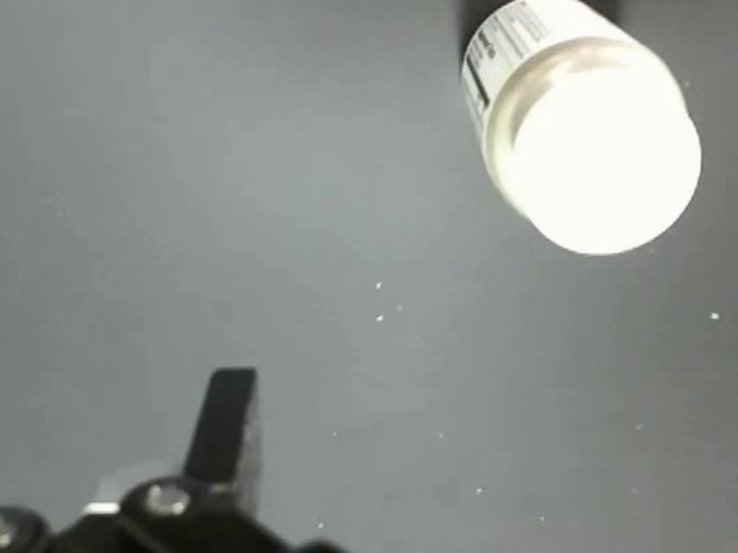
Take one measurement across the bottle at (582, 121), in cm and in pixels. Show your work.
True size ≈ 4.9 cm
Opposite edges: (484, 157), (679, 86)
Apparent size = √((679 − 484)² + (157 − 86)²) = 208 px
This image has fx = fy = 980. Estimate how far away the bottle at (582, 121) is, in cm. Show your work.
Depth = focal length × true size ÷ apparent size = 980 × 4.9 ÷ 208 = 23.1 cm
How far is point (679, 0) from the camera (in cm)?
31.2
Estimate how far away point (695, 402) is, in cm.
37.2
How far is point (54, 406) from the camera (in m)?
0.378
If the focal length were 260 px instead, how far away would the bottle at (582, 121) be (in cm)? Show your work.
Depth = focal length × true size ÷ apparent size = 260 × 4.9 ÷ 208 = 6.1 cm
